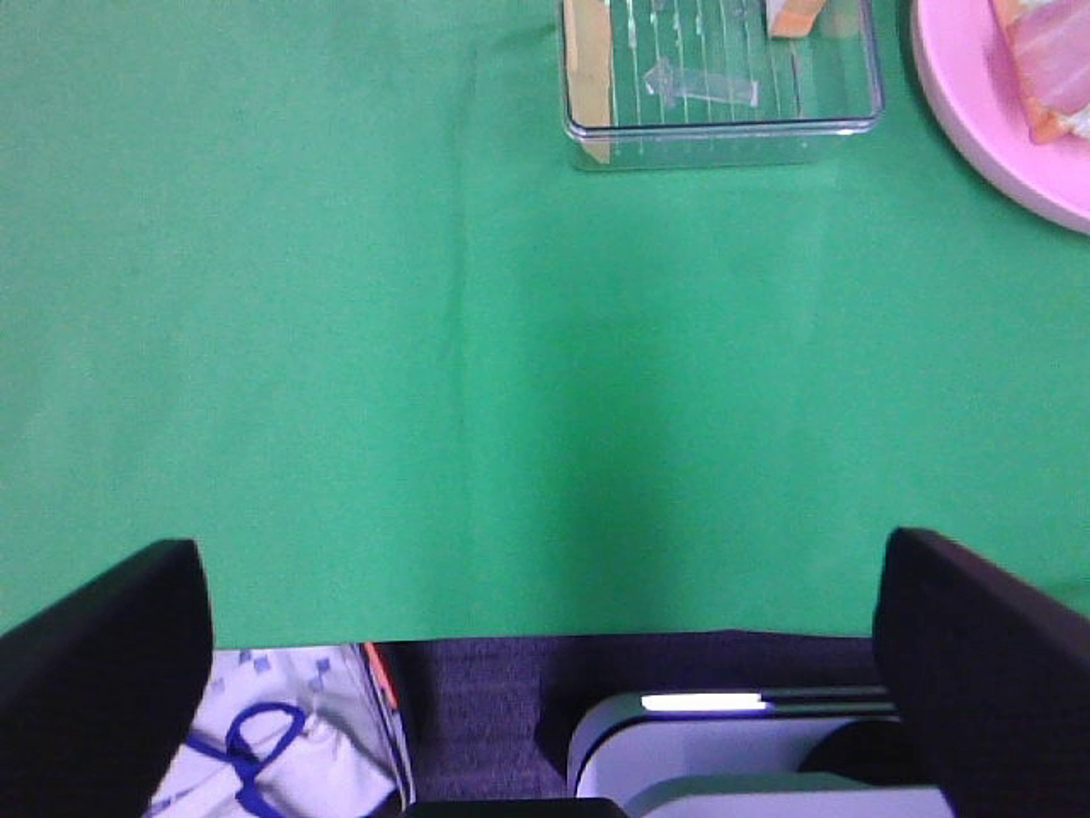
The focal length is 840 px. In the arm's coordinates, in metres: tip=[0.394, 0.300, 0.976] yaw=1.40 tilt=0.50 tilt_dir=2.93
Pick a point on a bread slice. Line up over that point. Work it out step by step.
Bread slice: at (1049, 126)
Where the gripper would land: (516, 523)
Error right in the picture ≈ 0.237 m
Error up in the picture ≈ 0.181 m
Picture right, in the arm's axes = (cos(yaw), sin(yaw)) = (cos(1.40), sin(1.40)) = (0.170, 0.985)
Picture up, in the arm's axes = (-sin(yaw), cos(yaw)) = (-0.985, 0.170)
Move = error right × picture right + error up × picture up = 0.237 × (0.170, 0.985) + 0.181 × (-0.985, 0.170) = (-0.138, 0.264) m
Goal = tip + move = (0.394, 0.300) + (-0.138, 0.264) = (0.256, 0.564) m
Distance to move = √((-0.138)² + 0.264²) = 0.298 m
Already lined up (within 0.02 m)? 0.298 ≥ 0.02, so no
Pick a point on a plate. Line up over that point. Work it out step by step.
Plate: at (963, 60)
Where the gripper would land: (516, 523)
Error right in the picture ≈ 0.208 m
Error up in the picture ≈ 0.219 m
Picture right, in the arm's axes = (cos(yaw), sin(yaw)) = (cos(1.40), sin(1.40)) = (0.170, 0.985)
Picture up, in the arm's axes = (-sin(yaw), cos(yaw)) = (-0.985, 0.170)
Move = error right × picture right + error up × picture up = 0.208 × (0.170, 0.985) + 0.219 × (-0.985, 0.170) = (-0.180, 0.242) m
Goal = tip + move = (0.394, 0.300) + (-0.180, 0.242) = (0.214, 0.542) m
Distance to move = √((-0.180)² + 0.242²) = 0.302 m
Already lined up (within 0.02 m)? 0.302 ≥ 0.02, so no
